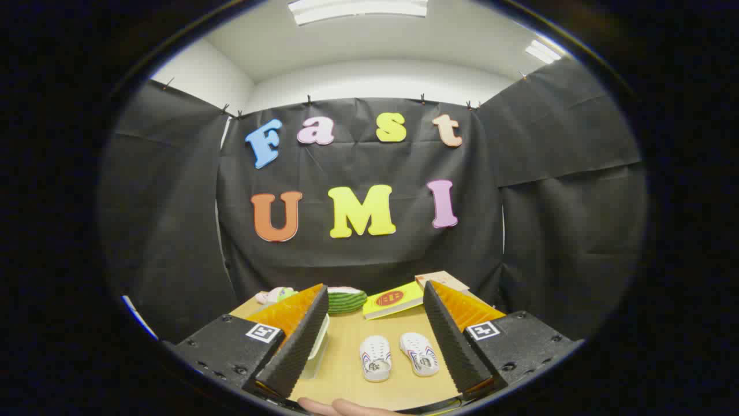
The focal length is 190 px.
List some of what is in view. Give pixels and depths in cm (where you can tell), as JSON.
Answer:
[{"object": "small pale toy", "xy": [276, 295], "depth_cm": 64.9}, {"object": "wooden table", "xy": [346, 370]}, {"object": "yellow book", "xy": [394, 300], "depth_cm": 70.1}, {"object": "pale translucent storage box", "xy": [317, 346]}, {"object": "tan book", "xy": [442, 279]}]

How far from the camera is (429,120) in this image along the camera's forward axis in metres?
1.108

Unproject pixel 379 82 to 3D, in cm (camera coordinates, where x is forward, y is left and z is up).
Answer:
(126.6, -3.8, 128.6)

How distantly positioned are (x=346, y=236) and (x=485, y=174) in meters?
1.002

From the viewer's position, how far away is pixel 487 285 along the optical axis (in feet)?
3.396

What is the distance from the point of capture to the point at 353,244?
0.975 metres

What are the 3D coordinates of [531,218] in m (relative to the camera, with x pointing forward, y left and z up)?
(0.820, -0.948, -0.061)

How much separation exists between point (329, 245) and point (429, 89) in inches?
64.92

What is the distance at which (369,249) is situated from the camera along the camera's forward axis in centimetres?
97.9

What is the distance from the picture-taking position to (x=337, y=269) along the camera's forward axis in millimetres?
944

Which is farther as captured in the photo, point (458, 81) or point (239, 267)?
point (458, 81)

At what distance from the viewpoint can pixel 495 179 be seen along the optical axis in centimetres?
107.4

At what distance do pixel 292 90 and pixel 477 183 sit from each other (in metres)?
1.868

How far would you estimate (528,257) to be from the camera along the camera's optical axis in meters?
0.813

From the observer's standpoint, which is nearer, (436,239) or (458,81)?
(436,239)

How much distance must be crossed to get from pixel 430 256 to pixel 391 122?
0.974m

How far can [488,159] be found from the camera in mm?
1081

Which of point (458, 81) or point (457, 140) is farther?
point (458, 81)
